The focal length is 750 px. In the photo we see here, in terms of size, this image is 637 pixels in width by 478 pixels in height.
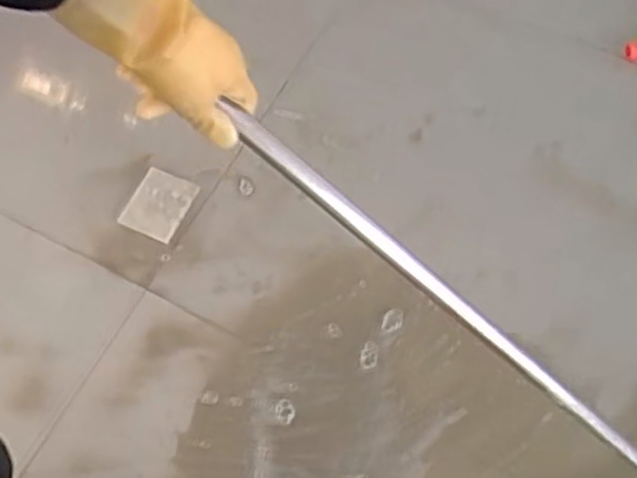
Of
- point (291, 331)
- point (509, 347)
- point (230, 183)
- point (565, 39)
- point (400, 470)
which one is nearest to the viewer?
point (509, 347)

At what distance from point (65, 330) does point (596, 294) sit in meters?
0.92

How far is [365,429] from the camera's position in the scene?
117.8cm

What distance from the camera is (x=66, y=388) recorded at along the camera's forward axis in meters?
1.27

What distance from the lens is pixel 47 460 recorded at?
1.20 meters

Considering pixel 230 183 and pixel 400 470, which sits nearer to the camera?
pixel 400 470

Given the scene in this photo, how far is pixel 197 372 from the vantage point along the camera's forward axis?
124.9 centimetres

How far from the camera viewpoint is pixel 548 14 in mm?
1593

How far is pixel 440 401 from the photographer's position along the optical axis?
118.8 cm

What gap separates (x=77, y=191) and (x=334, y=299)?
0.54 meters

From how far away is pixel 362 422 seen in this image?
1.18 meters

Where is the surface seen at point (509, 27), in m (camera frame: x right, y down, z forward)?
(0.405, -0.447, 1.602)

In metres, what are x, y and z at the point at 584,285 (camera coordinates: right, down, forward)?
(0.462, 0.081, 1.287)

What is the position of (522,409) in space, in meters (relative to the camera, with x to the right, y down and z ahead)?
(0.324, 0.271, 1.171)

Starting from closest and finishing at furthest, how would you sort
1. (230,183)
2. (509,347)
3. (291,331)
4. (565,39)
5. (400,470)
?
(509,347)
(400,470)
(291,331)
(230,183)
(565,39)

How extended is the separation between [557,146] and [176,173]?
719 millimetres

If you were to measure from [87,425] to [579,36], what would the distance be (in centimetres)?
120.4

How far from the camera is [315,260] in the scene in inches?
52.39

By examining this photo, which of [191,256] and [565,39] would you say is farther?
[565,39]

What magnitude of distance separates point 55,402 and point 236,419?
0.31 meters

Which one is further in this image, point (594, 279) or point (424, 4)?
point (424, 4)

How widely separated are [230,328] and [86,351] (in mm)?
251

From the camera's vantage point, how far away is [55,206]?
1.43 m
